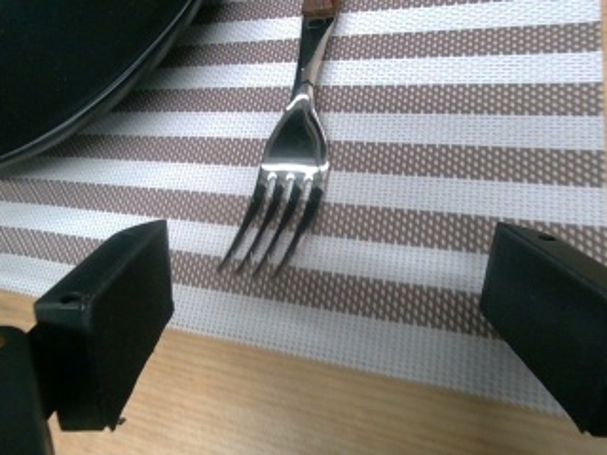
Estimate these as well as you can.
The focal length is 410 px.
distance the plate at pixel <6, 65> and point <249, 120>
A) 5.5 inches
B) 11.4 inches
A
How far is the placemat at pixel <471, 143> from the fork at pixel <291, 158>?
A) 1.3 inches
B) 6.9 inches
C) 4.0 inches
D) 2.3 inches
D
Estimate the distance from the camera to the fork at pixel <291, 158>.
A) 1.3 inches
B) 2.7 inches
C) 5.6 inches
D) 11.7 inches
C
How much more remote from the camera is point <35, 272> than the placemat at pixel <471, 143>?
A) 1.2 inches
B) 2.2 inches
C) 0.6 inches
A
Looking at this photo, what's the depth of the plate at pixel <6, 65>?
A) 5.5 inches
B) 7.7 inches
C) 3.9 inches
B
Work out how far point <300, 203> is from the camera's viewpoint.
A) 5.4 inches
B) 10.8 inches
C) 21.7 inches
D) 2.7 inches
A
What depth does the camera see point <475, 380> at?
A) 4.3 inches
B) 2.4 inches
A
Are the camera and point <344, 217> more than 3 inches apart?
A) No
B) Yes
B
